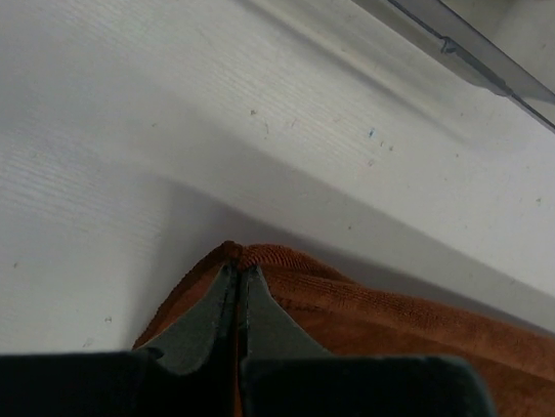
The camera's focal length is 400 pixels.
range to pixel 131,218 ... 228 mm.
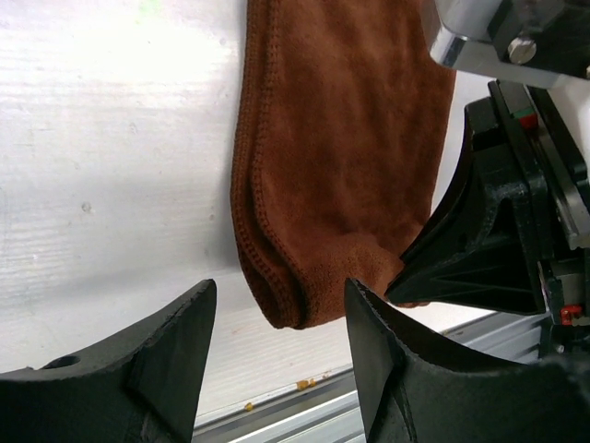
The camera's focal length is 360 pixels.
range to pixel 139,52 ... 179 mm.
